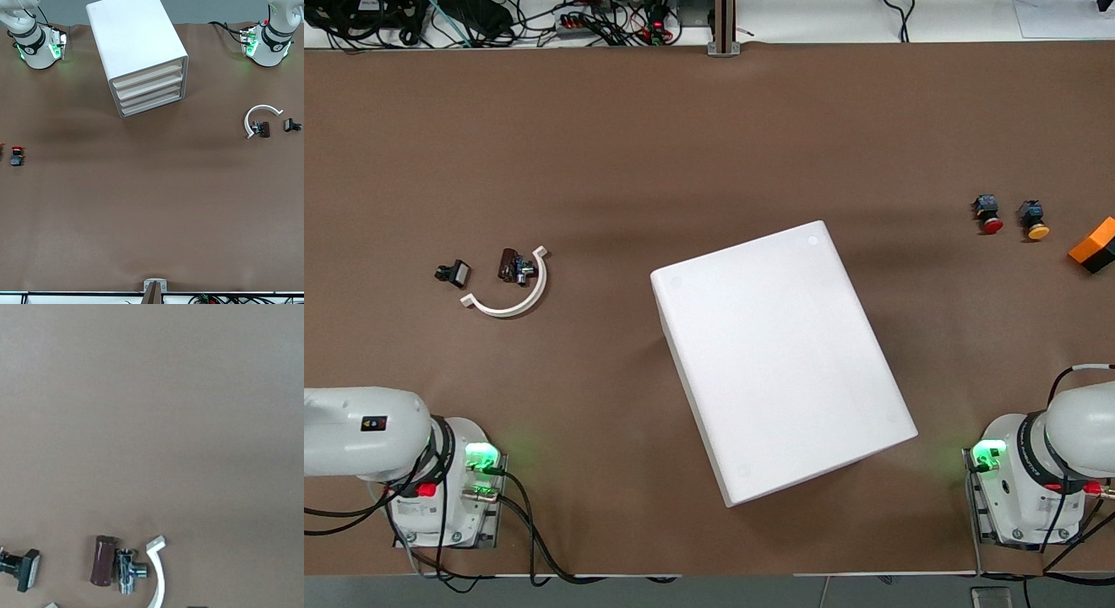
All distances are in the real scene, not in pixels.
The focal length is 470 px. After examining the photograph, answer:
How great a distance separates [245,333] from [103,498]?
0.27m

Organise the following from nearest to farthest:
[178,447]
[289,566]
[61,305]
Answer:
[61,305] < [178,447] < [289,566]

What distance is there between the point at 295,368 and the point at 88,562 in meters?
0.36

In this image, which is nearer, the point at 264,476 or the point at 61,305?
the point at 61,305

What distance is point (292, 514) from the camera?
64.6cm

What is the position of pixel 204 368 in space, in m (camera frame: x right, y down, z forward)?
(0.063, -0.109, 0.605)

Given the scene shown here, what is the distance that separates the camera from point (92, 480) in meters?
0.61

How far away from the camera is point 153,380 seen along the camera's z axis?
60.0 centimetres

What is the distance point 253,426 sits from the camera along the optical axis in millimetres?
623

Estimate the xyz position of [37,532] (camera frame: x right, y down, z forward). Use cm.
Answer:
(-15.4, 10.2, 61.4)

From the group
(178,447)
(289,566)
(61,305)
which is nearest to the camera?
(61,305)

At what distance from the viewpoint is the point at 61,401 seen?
59.1 cm

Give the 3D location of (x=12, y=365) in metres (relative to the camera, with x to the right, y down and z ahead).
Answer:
(-0.177, -0.116, 0.577)

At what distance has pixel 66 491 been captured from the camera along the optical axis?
610 mm

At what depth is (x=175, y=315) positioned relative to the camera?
0.59 meters

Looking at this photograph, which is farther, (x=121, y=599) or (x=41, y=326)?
(x=121, y=599)

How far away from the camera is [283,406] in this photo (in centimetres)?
62.3

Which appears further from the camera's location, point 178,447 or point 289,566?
point 289,566

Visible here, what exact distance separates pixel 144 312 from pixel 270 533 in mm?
329

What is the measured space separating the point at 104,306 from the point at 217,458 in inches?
9.40

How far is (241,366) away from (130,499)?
21.9 centimetres

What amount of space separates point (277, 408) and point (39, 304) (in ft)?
1.07

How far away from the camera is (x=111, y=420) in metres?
0.60
